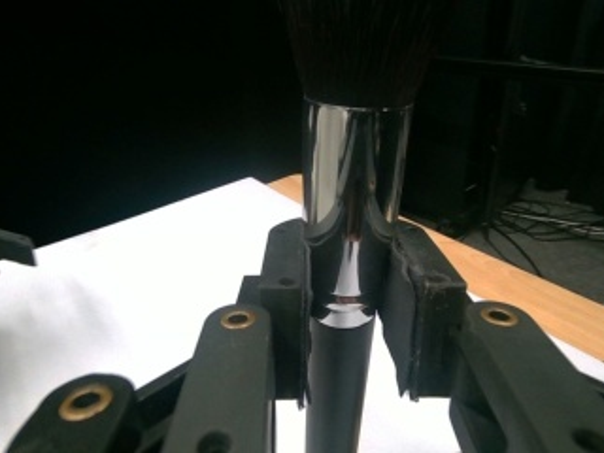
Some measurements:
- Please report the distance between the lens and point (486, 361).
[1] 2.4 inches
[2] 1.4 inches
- 1
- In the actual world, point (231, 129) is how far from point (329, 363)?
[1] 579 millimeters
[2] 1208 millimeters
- 2
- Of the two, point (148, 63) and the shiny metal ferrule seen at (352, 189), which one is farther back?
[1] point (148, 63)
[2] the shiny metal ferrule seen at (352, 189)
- 1
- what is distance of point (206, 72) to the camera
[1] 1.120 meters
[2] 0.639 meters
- 1
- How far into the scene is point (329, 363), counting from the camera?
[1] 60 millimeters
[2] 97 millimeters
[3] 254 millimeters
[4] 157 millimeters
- 2
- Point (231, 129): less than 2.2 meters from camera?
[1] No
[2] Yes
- 2
